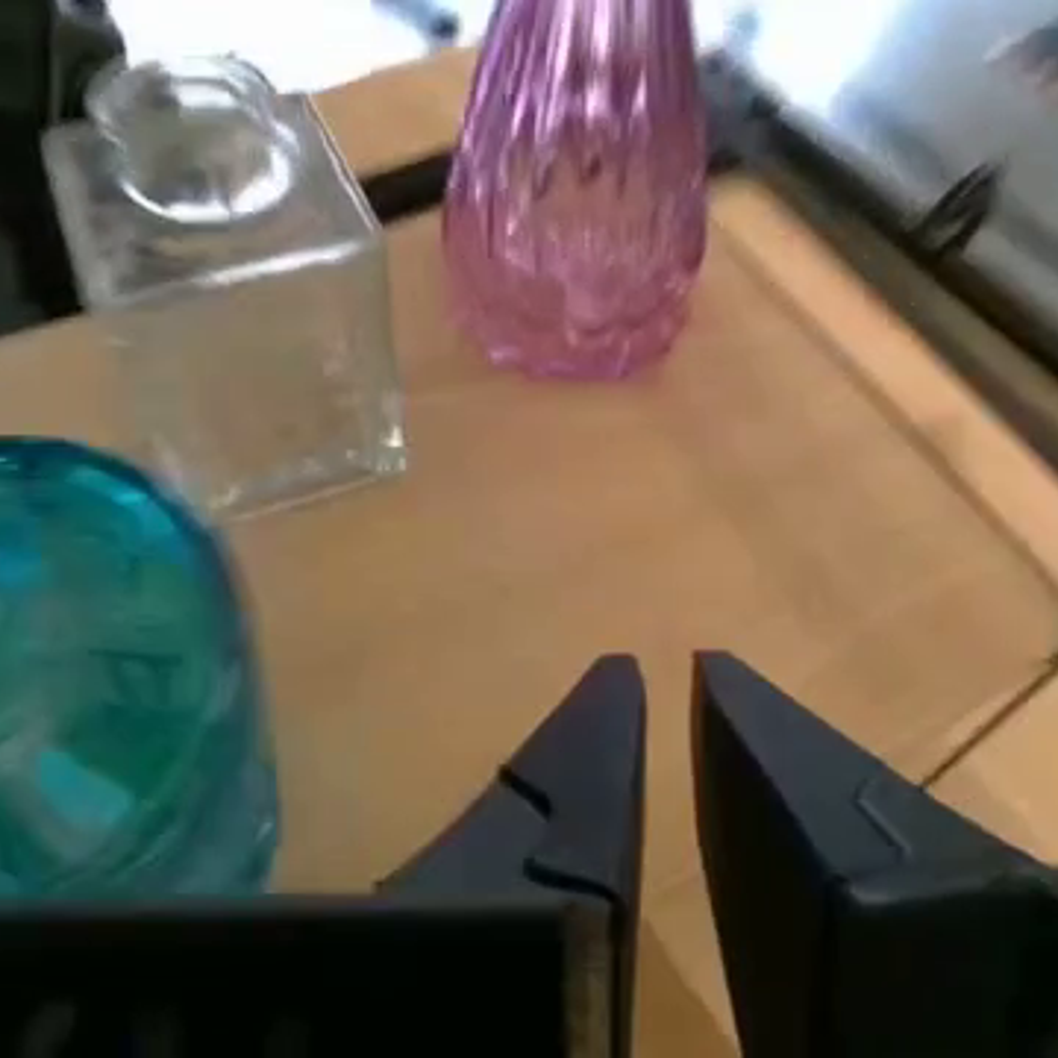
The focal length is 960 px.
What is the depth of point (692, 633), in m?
0.21
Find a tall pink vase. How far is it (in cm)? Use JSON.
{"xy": [574, 221], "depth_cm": 20.6}
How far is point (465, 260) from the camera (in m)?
0.23
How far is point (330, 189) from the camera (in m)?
0.17
